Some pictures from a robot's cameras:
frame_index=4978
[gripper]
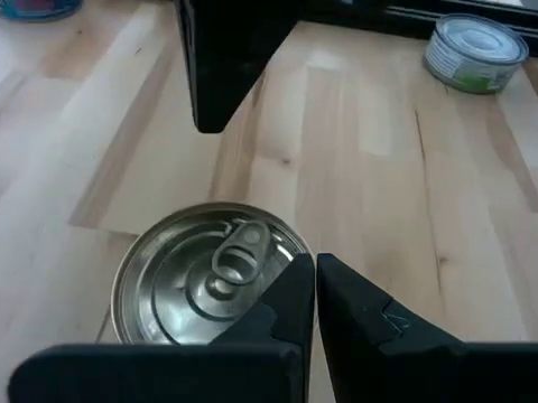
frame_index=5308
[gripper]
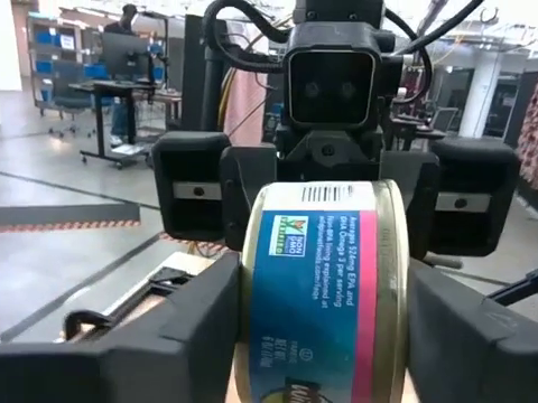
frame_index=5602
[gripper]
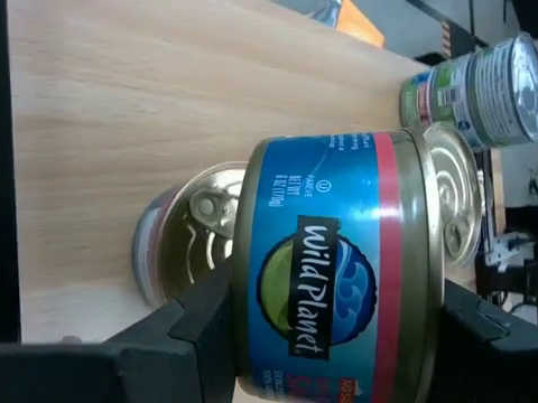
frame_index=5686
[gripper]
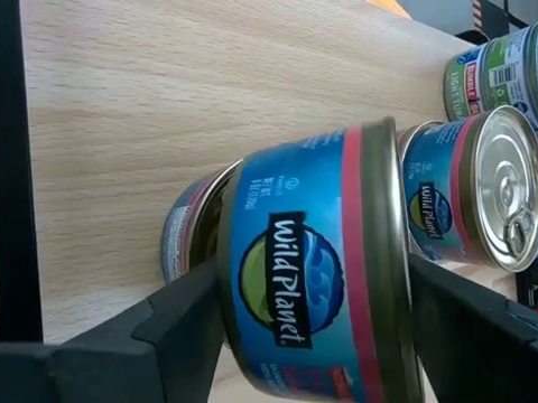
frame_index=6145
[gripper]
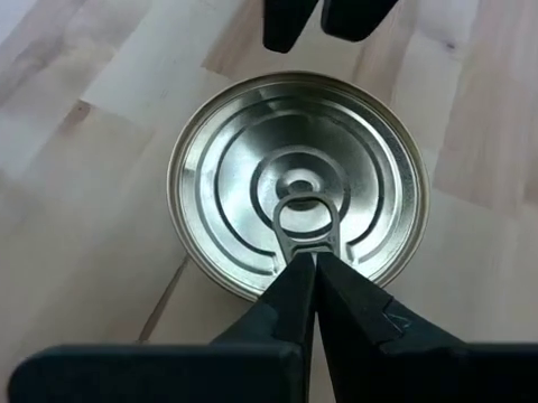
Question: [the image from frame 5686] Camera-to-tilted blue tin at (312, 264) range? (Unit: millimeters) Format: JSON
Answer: {"estimate_mm": 78}

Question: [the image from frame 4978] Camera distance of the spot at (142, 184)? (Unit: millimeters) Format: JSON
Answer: {"estimate_mm": 233}

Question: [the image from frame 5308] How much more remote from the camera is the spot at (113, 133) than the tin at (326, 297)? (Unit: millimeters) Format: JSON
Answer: {"estimate_mm": 4719}

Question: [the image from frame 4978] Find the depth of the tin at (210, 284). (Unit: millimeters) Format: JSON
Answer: {"estimate_mm": 144}

